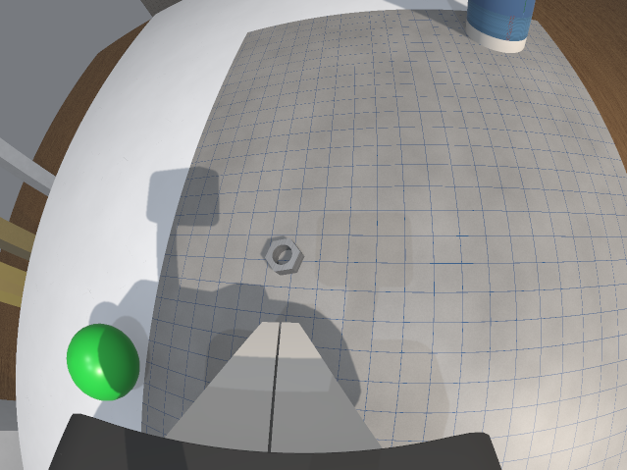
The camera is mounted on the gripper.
point <435, 130> further from lens than point <460, 237>
True or false?
true

What is the distance between the camera and the nut at <277, 252> (millimeters)? No need to be exact. Answer in a sentence.
The camera depth at the nut at <277, 252> is 178mm.

which of point <184, 73> and the ball at <103, 362> does the camera see from farther away
Answer in a sentence.
Measured from the camera, the farther of point <184, 73> and the ball at <103, 362> is point <184, 73>.

For this image, is the camera closer to point <292, 91> or not, when compared with point <498, 140>? True or false?
false

How far away from the viewer does point <334, 54> sit (millimeters)? No need to be exact. Answer in a sentence.
Point <334, 54> lies at roughly 247mm from the camera.

Point <292, 91> from the nut at <277, 252>, distance (millimeters)? No need to be exact. Answer in a sentence.
Point <292, 91> and the nut at <277, 252> sit about 151mm from each other.

